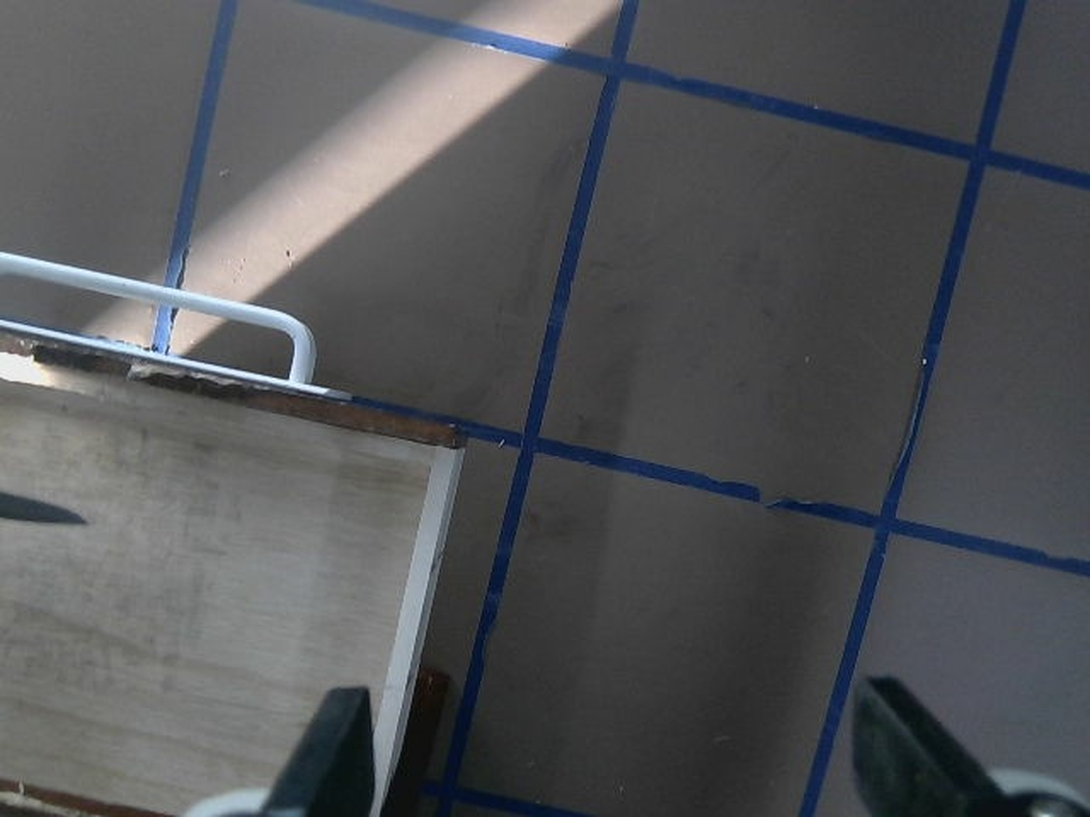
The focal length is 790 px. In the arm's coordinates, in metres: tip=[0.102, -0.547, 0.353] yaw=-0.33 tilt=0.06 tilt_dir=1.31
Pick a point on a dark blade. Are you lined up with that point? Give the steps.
Dark blade: at (21, 509)
Where the gripper would land: (572, 483)
Gap right in the image ≈ -0.273 m
Gap up in the image ≈ 0.006 m (measured in the arm's xy plane; from this camera angle, the point appears below the landing spot)
Image right, in the arm's axes = (cos(yaw), sin(yaw)) = (cos(-0.33), sin(-0.33)) = (0.946, -0.324)
Image up, in the arm's axes = (-sin(yaw), cos(yaw)) = (0.324, 0.946)
Move = gap right × image right + gap up × image up = -0.273 × (0.946, -0.324) + 0.006 × (0.324, 0.946) = (-0.256, 0.094) m
Goal = tip + move = (0.102, -0.547) + (-0.256, 0.094) = (-0.154, -0.453) m
Distance to move = √((-0.256)² + 0.094²) = 0.273 m
Lined up (within 0.02 m)? 0.273 ≥ 0.02, so no
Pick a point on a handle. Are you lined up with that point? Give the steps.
Handle: at (12, 264)
Where the gripper would land: (572, 483)
Gap right in the image ≈ -0.270 m
Gap up in the image ≈ 0.125 m
Image right, in the arm's axes = (cos(yaw), sin(yaw)) = (cos(-0.33), sin(-0.33)) = (0.946, -0.324)
Image up, in the arm's axes = (-sin(yaw), cos(yaw)) = (0.324, 0.946)
Move = gap right × image right + gap up × image up = -0.270 × (0.946, -0.324) + 0.125 × (0.324, 0.946) = (-0.215, 0.206) m
Goal = tip + move = (0.102, -0.547) + (-0.215, 0.206) = (-0.113, -0.341) m
Distance to move = √((-0.215)² + 0.206²) = 0.298 m
Lined up (within 0.02 m)? 0.298 ≥ 0.02, so no
